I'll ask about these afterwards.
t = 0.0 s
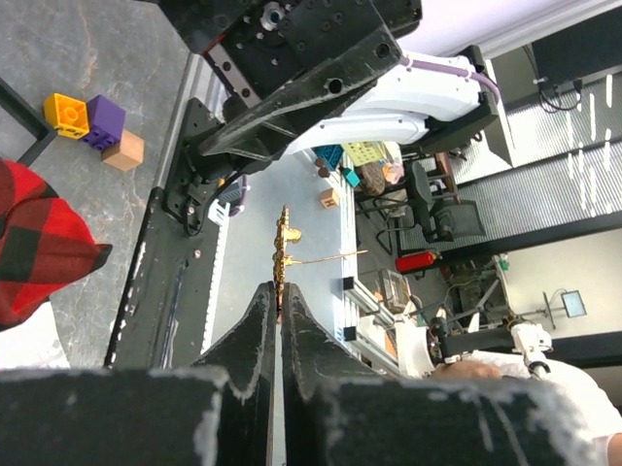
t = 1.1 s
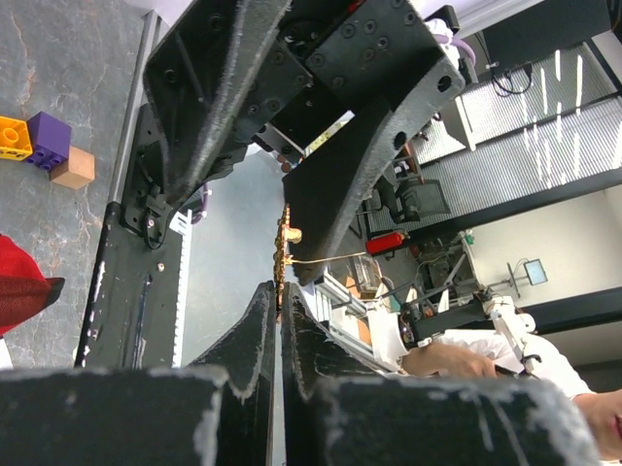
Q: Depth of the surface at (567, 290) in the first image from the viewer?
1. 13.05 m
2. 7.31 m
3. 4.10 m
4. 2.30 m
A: 3.
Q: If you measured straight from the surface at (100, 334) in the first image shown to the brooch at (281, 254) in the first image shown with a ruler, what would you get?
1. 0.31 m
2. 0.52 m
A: 1.
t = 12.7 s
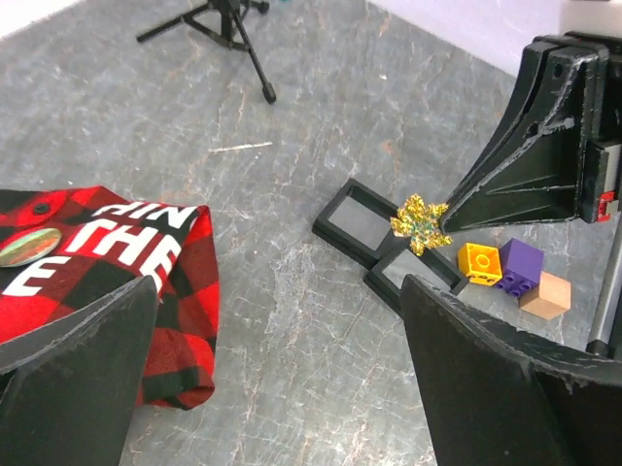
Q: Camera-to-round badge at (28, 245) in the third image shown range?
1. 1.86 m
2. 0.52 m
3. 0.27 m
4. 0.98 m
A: 3.
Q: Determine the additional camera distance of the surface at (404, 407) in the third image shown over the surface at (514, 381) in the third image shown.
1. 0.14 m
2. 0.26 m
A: 2.
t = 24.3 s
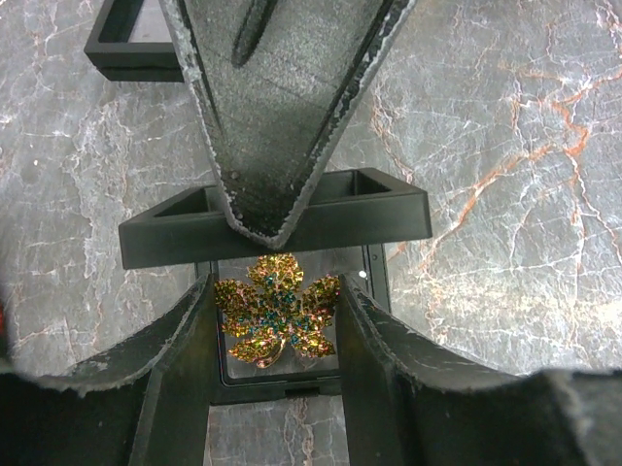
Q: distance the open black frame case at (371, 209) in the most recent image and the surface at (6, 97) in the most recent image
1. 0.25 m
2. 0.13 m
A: 1.
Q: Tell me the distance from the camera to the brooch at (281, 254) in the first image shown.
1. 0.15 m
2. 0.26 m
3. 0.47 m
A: 1.
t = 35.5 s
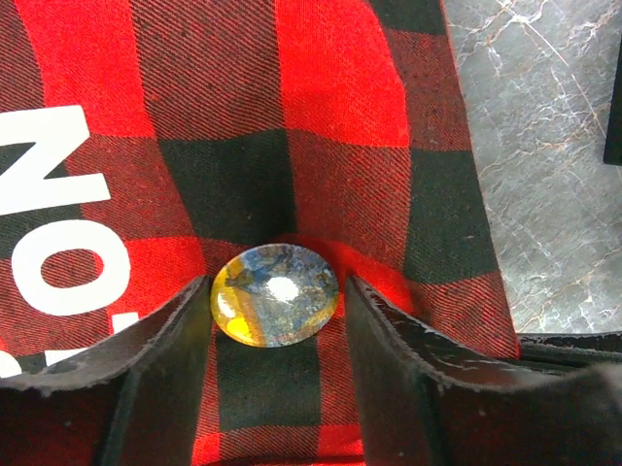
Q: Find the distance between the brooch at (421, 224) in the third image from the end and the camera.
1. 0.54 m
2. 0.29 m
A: 2.
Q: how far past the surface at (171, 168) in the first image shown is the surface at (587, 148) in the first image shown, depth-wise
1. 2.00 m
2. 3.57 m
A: 2.
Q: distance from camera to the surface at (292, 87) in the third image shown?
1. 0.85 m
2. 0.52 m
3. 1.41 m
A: 2.
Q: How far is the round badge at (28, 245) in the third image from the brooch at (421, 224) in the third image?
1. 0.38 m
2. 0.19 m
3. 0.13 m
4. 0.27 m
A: 4.
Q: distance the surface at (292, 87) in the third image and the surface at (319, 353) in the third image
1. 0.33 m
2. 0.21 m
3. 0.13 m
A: 1.
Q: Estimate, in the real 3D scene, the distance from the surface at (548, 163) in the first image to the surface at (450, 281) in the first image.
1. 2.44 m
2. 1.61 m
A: 2.
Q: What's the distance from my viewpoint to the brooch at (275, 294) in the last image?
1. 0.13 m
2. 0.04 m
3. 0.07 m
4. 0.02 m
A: 1.
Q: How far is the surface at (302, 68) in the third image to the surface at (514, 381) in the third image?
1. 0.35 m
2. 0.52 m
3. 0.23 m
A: 2.
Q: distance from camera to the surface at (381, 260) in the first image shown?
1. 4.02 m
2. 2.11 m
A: 1.
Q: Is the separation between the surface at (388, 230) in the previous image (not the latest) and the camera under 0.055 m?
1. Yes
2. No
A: 2.
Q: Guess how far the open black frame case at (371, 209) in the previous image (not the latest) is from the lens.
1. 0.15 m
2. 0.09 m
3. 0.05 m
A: 2.
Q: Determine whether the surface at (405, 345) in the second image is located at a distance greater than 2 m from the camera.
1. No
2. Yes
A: 1.
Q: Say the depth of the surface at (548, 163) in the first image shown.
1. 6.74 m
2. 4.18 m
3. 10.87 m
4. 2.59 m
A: 2.
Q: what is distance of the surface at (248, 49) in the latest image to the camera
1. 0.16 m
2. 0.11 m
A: 2.
